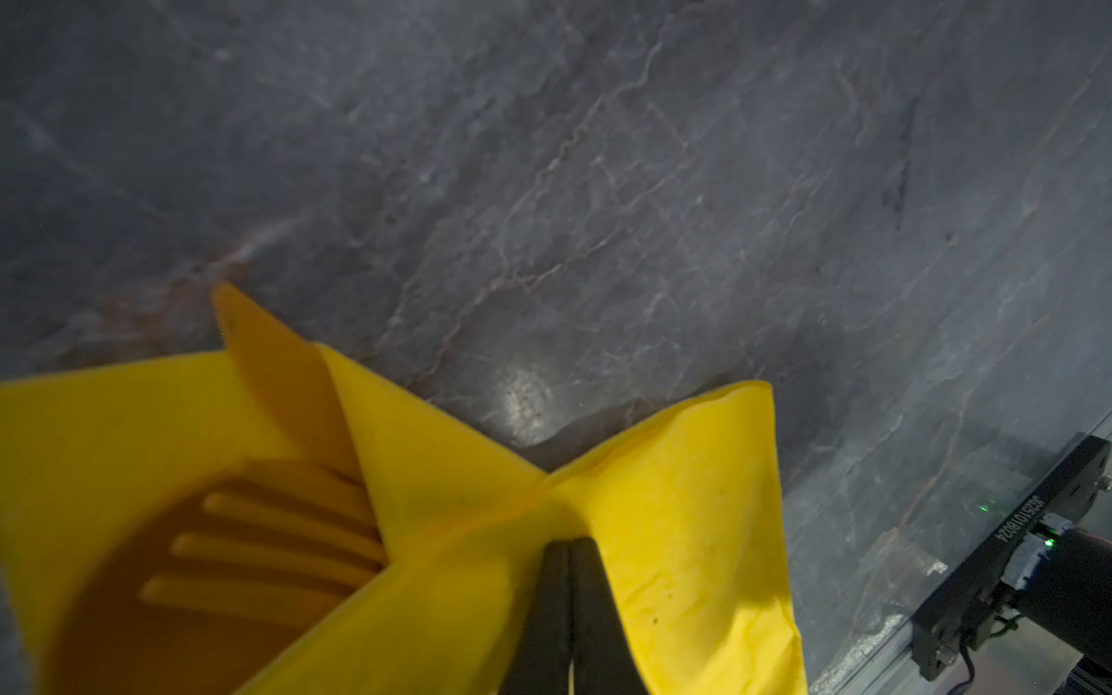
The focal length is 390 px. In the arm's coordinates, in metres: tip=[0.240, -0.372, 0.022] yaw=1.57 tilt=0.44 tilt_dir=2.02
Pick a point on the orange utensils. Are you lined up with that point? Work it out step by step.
Orange utensils: pixel (269, 558)
Where the gripper would land: (544, 539)
Offset right in the picture ~ -0.055 m
Offset up in the picture ~ 0.022 m (measured in the arm's xy plane; from this camera angle, the point appears below the landing spot)
Picture right, in the arm's axes = (cos(yaw), sin(yaw)) = (cos(1.57), sin(1.57)) = (0.001, 1.000)
Picture up, in the arm's axes = (-sin(yaw), cos(yaw)) = (-1.000, 0.001)
Move = offset right * picture right + offset up * picture up = -0.055 * (0.001, 1.000) + 0.022 * (-1.000, 0.001) = (-0.022, -0.055) m
New position = tip + move = (0.240, -0.372) + (-0.022, -0.055) = (0.218, -0.427) m
Distance to move = sqrt((-0.022)**2 + (-0.055)**2) = 0.059 m
Lined up (within 0.02 m)? 0.059 >= 0.02, so no
